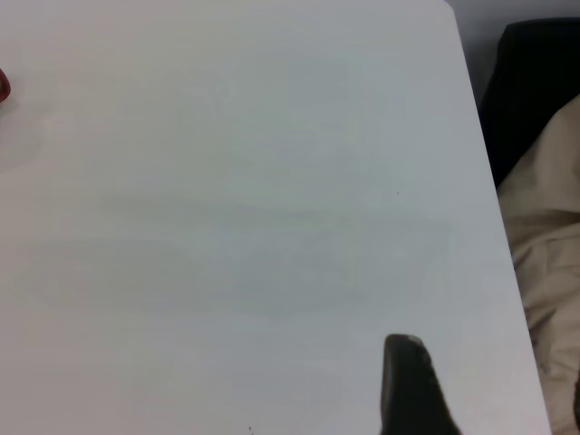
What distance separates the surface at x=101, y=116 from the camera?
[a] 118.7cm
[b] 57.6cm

[b] 57.6cm

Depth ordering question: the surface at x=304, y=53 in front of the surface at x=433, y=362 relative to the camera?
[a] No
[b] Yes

[a] No

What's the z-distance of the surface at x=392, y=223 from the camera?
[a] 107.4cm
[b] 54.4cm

[b] 54.4cm

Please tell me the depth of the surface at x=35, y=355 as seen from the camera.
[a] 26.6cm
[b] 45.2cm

[b] 45.2cm

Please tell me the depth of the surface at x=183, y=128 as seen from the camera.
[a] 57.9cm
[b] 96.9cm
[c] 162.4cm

[a] 57.9cm

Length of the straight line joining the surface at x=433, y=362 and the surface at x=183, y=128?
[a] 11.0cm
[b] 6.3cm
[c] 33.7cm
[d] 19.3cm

[c] 33.7cm

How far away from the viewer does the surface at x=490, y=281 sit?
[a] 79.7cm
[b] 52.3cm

[b] 52.3cm

